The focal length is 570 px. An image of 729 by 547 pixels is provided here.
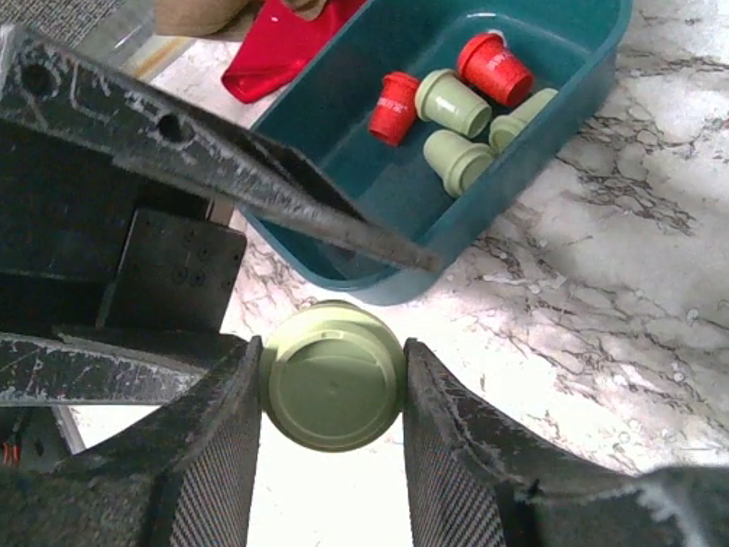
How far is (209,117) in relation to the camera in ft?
0.578

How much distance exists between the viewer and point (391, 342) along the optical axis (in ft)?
0.433

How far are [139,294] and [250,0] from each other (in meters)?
0.416

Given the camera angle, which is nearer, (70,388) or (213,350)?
(70,388)

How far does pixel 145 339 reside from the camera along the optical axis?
0.166 metres

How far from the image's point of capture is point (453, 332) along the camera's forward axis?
34.1 cm

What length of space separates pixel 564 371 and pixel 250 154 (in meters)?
0.211

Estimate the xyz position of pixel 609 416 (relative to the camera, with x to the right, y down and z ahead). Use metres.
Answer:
(0.124, 0.072, 0.290)

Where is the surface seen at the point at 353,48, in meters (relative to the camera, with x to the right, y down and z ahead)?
(-0.008, -0.154, 0.393)

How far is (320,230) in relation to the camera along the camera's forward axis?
0.502 feet

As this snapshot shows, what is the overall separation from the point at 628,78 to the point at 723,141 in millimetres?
71

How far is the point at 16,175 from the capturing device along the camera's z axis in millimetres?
143

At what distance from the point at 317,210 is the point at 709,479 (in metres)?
0.126

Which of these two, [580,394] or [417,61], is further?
[417,61]

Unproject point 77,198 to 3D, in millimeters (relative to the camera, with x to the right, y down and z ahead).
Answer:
(-81, -21, 156)

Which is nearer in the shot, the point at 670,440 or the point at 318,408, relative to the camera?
the point at 318,408

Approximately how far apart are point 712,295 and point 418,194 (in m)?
0.180

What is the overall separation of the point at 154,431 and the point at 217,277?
0.396 ft

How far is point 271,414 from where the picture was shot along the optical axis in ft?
0.426

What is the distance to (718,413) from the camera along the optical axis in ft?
0.893

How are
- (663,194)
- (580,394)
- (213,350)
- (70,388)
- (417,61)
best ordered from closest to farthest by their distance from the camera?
(70,388)
(213,350)
(580,394)
(663,194)
(417,61)

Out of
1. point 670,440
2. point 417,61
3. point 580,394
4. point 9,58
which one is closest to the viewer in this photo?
point 9,58

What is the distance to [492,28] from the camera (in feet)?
1.355
